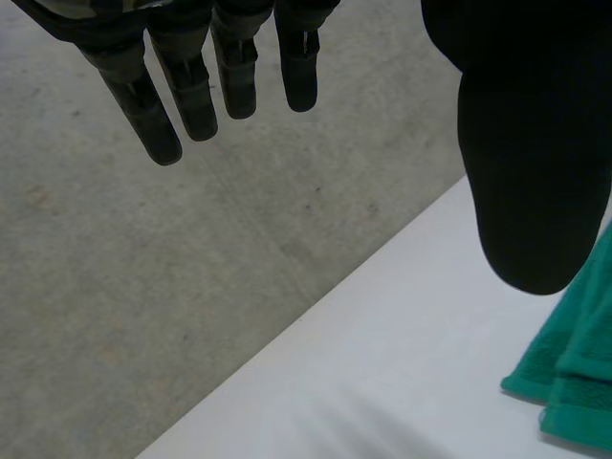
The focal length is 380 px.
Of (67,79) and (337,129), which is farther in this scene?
(337,129)

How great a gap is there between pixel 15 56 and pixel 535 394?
0.765 m

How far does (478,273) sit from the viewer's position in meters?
0.429

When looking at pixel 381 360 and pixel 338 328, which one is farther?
pixel 338 328

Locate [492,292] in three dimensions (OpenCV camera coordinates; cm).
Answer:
(18.8, 6.0, 37.8)

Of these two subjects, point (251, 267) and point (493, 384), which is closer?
point (493, 384)

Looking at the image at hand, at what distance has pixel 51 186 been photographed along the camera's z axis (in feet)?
1.855

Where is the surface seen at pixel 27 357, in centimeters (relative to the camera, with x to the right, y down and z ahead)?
(-40.8, 18.2, 54.3)

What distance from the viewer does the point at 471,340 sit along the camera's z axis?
1.097ft

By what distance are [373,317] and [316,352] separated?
9.2cm

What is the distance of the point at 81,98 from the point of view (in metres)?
0.587

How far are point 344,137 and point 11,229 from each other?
0.575 m

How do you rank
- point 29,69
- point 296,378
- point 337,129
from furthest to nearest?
1. point 337,129
2. point 29,69
3. point 296,378

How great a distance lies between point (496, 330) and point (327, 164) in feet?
1.548

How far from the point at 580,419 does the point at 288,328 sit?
19.43 inches

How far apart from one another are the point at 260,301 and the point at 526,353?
0.461m

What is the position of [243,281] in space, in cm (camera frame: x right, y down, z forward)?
(-11.1, 8.6, 65.8)

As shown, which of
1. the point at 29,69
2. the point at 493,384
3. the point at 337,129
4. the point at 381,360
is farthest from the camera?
the point at 337,129

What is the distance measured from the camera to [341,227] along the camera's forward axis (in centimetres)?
73.0

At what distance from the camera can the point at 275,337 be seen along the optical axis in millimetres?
671

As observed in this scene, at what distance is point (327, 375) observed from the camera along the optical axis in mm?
436

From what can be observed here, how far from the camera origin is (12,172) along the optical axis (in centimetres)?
55.0

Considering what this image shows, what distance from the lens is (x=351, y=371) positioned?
41.2 centimetres
